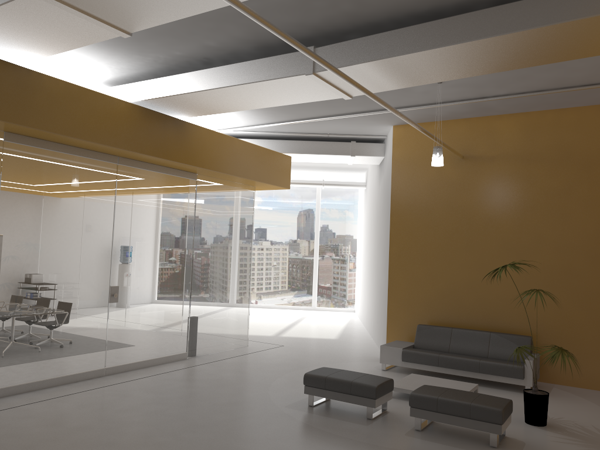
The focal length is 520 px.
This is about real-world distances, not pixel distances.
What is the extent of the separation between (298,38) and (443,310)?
5.58 metres

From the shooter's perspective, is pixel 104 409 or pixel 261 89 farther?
pixel 261 89

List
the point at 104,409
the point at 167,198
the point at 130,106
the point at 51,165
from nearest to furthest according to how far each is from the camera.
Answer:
the point at 104,409
the point at 51,165
the point at 130,106
the point at 167,198

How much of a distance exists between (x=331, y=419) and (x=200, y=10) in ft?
15.2

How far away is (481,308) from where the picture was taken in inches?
356

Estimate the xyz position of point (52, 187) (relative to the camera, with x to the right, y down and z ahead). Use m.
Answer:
(-3.33, -0.50, 6.98)

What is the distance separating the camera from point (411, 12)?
215 inches

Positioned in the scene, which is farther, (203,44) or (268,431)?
(203,44)

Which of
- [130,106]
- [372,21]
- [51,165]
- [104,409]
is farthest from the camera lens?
[130,106]

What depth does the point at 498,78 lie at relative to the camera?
733 cm

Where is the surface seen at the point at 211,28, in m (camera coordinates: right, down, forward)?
(-1.03, -2.29, 6.06)

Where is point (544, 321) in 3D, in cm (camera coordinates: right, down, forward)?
(400, 158, 850)

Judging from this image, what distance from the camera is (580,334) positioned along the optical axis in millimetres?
8220

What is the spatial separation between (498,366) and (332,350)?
3634 mm

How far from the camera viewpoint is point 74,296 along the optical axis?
7.27 meters

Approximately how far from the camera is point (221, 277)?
32.5 feet

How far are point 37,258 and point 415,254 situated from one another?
6.33 metres

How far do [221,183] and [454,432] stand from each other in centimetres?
605

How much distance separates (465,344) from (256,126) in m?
5.71

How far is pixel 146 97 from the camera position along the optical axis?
24.6ft

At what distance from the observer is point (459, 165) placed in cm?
941

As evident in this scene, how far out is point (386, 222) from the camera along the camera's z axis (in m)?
10.6

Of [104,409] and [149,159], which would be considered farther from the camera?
[149,159]
